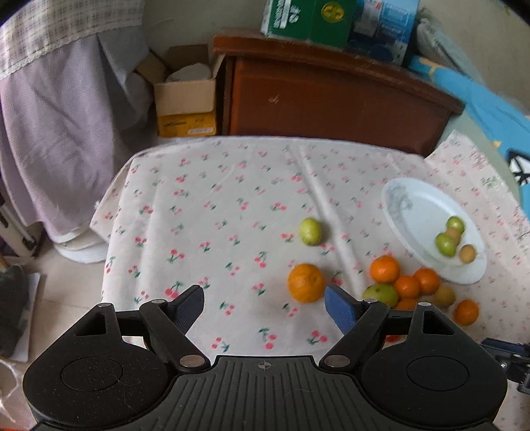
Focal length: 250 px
Input: distance the green carton near (305,20) and the lone orange near (305,282)
Reply in plain English.
Output: roughly 0.335 m
Input: Where along the depth axis is the green fruit near (310,231), counting from the camera? Reply in plain English.
Output: Roughly 0.253 m from the viewpoint.
Input: Please work out how wide the lone orange near (305,282) is. Reply in plain English.
Output: 0.034 m
Input: Tell me how far into the scene the cardboard box near (185,96) sits, measured from the camera. Reply in plain English.
Output: Close to 0.431 m.
Input: Given the green carton near (305,20) and the brown wooden cabinet near (331,99), return the one farther from the camera. Reply in plain English.
Output: That's the brown wooden cabinet.
